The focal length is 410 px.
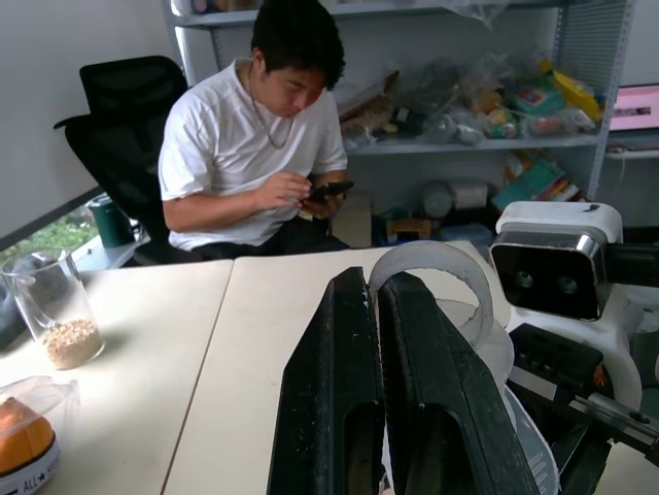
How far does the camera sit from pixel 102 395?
400mm

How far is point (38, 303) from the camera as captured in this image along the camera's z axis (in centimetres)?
41.8

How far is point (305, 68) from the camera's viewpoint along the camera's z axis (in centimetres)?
85.8

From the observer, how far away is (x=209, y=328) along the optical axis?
493mm

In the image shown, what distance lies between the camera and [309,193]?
0.95 m

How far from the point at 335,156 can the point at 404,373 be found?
113.5cm

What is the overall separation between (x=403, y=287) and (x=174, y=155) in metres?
0.97

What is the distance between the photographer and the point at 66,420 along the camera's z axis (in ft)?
1.19

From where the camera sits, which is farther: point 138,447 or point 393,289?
point 138,447

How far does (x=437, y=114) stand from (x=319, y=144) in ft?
2.03

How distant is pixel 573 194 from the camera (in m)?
1.42

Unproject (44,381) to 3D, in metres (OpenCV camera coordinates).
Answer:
(-0.241, 0.111, 0.335)

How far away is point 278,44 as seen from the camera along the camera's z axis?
0.82 meters

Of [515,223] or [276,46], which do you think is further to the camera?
[276,46]

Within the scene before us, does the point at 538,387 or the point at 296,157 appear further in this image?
the point at 296,157

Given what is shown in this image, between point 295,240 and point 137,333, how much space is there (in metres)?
0.63

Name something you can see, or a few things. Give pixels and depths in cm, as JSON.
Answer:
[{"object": "seated person", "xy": [259, 144], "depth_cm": 100.0}]

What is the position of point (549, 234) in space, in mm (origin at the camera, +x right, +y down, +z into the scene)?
(89, -6, 165)
